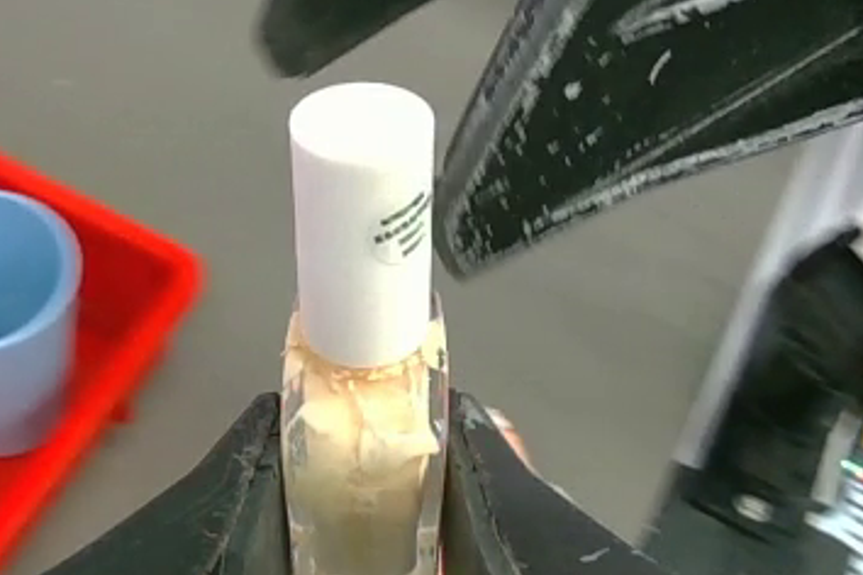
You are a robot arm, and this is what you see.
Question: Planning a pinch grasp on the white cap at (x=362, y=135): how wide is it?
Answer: 15 millimeters

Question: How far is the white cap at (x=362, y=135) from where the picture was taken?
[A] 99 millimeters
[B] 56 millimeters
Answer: [A]

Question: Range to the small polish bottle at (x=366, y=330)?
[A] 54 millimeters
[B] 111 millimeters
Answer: [B]

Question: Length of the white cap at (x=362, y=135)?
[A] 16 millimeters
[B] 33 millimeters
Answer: [B]

